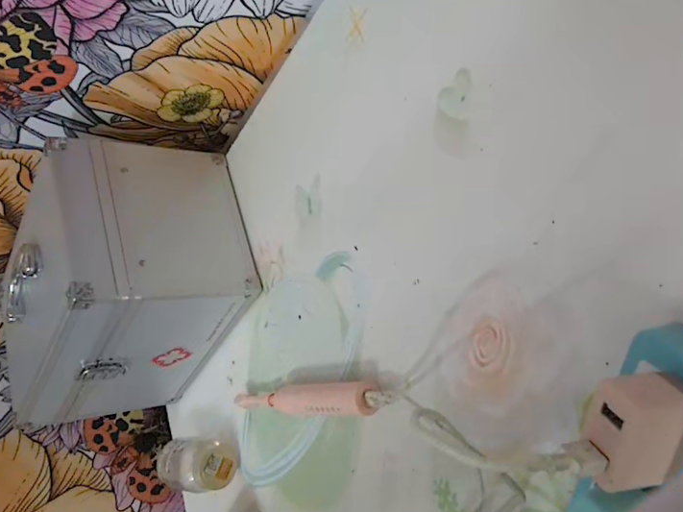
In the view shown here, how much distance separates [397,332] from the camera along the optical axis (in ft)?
1.61

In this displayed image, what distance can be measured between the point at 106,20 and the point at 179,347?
29.1cm

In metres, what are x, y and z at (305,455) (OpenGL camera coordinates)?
(-0.025, -0.164, -0.595)

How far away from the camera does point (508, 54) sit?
395 mm

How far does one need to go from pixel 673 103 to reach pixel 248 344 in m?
0.48

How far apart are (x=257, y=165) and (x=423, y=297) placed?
0.874 ft

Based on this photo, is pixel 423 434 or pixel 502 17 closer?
pixel 502 17

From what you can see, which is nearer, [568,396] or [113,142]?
[568,396]

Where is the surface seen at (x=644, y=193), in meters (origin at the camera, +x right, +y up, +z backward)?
(0.160, 0.030, -0.316)

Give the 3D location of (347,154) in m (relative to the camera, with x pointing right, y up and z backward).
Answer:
(0.009, 0.078, -0.539)

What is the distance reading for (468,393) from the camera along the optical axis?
0.43 meters

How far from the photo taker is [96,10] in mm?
569

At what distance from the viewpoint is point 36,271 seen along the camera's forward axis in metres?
0.66

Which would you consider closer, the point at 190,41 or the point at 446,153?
the point at 446,153

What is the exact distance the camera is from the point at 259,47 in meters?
0.65

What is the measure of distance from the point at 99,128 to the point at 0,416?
1.158 ft

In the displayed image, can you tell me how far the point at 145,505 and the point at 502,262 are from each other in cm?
62.4

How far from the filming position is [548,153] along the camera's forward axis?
14.53 inches

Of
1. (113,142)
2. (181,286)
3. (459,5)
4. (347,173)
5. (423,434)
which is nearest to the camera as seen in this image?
(459,5)

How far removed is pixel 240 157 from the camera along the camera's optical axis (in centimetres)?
69.4

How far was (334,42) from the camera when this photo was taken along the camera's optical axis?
0.55 m

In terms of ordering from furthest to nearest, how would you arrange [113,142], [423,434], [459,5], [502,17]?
[113,142]
[423,434]
[459,5]
[502,17]

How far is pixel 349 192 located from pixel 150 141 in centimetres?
28.5
